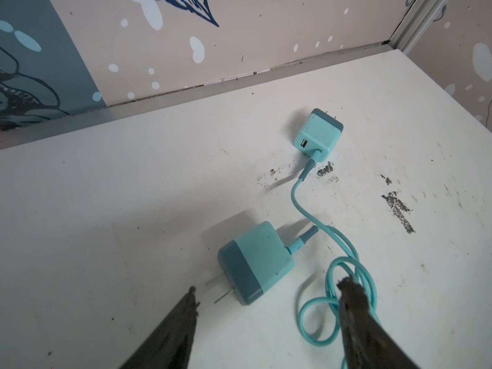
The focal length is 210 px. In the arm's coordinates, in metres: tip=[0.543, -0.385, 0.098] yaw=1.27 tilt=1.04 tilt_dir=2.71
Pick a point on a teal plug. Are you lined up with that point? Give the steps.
Teal plug: pixel (255, 262)
Where the gripper would land if it went straight down: (242, 310)
Gap right in the image ≈ 0.004 m
Gap up in the image ≈ 0.026 m
Image right, in the arm's axes = (cos(yaw), sin(yaw)) = (cos(1.27), sin(1.27)) = (0.296, 0.955)
Image up, in the arm's axes = (-sin(yaw), cos(yaw)) = (-0.955, 0.296)
Move = gap right · image right + gap up · image up = 0.004 · (0.296, 0.955) + 0.026 · (-0.955, 0.296) = (-0.024, 0.012) m
New position = tip + move = (0.543, -0.385) + (-0.024, 0.012) = (0.519, -0.373) m
Distance to move = √((-0.024)² + 0.012²) = 0.027 m
Lined up (within 0.02 m)? 0.027 ≥ 0.02, so no
